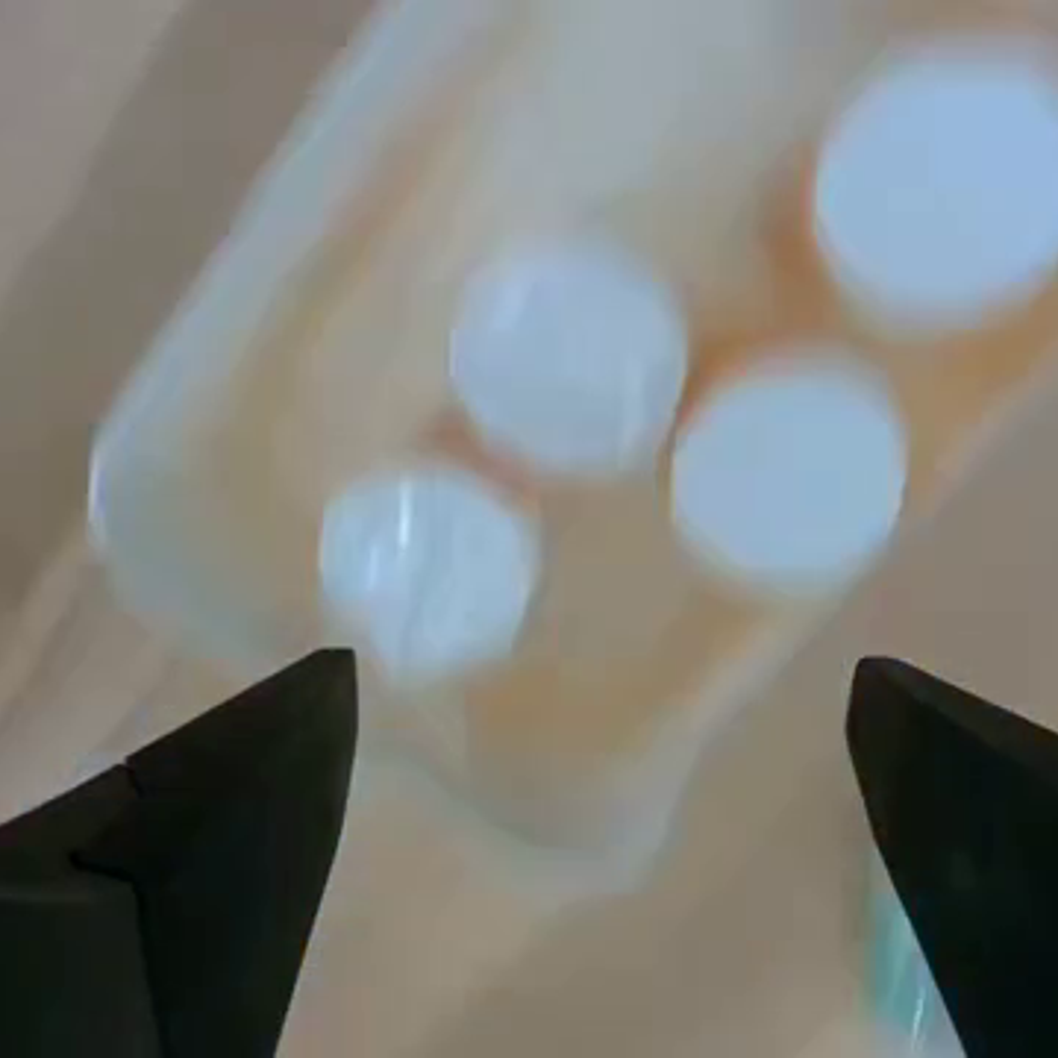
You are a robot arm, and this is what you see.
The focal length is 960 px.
Q1. Measure the width of the white cap at (565,357) from the image.
A1. 43 millimetres.

Q2. Please tell me the depth of the white cap at (565,357) as seen from the camera.
A2. 175 millimetres.

